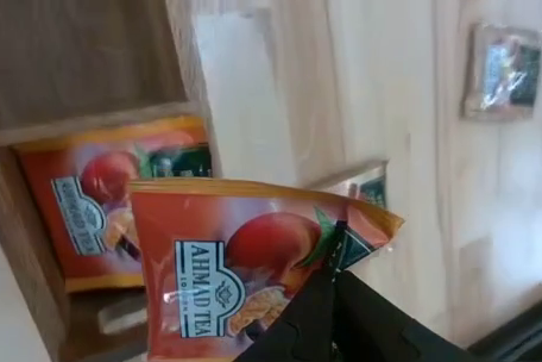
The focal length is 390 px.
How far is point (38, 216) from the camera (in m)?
0.138
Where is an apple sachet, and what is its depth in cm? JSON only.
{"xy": [81, 166], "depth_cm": 13.4}
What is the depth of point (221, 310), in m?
0.102
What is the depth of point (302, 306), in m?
0.081
